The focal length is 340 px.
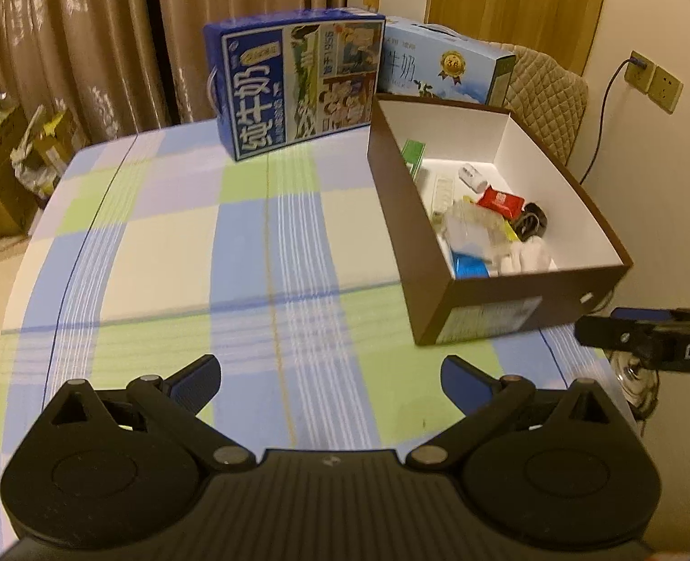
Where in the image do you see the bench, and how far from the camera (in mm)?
[180, 241], 406 mm

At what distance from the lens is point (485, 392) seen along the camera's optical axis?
10.1 centimetres

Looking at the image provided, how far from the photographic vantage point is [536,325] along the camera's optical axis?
1.121ft

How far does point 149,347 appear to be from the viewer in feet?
1.04

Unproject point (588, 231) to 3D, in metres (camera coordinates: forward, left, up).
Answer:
(0.346, -0.309, 0.060)

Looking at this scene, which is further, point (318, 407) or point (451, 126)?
point (451, 126)

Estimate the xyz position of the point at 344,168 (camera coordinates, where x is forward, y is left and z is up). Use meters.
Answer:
(0.520, 0.000, 0.178)

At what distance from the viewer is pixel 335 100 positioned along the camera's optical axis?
0.52 meters

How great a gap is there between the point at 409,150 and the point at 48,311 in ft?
1.82

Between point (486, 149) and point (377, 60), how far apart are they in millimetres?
247

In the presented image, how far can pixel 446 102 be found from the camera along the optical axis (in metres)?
0.46

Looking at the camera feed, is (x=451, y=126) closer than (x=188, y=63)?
Yes

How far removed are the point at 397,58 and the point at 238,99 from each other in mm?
298

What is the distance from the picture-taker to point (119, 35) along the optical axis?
88.8cm

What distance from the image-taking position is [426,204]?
47.7cm

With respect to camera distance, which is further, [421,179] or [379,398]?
[421,179]

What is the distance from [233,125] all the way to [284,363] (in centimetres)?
36.3

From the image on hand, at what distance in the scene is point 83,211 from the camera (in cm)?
43.0
